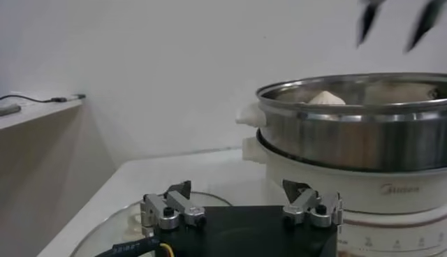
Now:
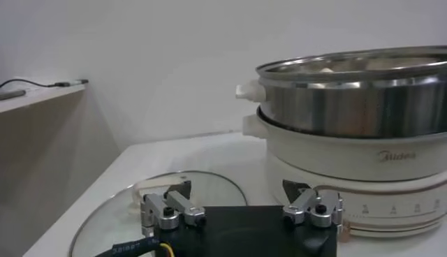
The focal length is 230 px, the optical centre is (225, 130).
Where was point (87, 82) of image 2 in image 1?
[84, 97]
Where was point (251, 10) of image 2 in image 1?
[250, 30]
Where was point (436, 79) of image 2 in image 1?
[437, 116]
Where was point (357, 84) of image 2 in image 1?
[359, 118]
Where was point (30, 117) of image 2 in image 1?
[25, 132]
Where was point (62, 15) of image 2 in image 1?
[62, 32]
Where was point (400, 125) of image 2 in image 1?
[402, 159]
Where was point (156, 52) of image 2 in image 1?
[155, 69]
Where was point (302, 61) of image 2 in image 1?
[302, 82]
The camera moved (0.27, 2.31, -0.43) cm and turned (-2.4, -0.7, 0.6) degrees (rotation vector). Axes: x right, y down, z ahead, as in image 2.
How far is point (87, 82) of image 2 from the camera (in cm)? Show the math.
Match in image 1: (84, 97)
Lens distortion: small
Without the rotation = (84, 97) rotated by (2.4, 0.7, -0.6) degrees = (87, 89)
Shift in y = 89 − 82 = 7 px, too small to triangulate
Depth ≈ 69.3 cm
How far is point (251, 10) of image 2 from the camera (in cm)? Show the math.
Match in image 1: (250, 30)
Lens distortion: small
Without the rotation = (250, 30) rotated by (2.4, 0.7, -0.6) degrees = (252, 18)
Shift in y = 18 − 10 = 8 px, too small to triangulate
Depth ≈ 62.1 cm
